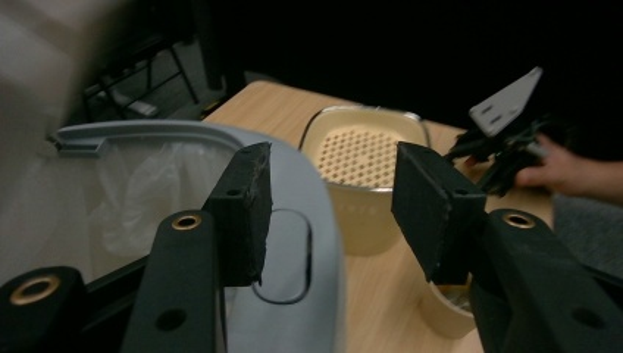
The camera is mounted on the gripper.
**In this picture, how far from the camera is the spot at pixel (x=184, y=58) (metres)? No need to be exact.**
About 2.34 m from the camera.

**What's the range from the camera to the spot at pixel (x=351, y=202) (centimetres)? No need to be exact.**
It's roughly 33 cm from the lens.

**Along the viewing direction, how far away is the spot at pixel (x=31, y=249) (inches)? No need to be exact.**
7 in or so.

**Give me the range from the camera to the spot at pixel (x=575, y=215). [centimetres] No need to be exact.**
It's 122 cm away.

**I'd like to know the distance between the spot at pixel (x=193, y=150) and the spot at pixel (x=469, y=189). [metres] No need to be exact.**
approx 0.16 m

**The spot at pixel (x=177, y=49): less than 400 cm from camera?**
yes

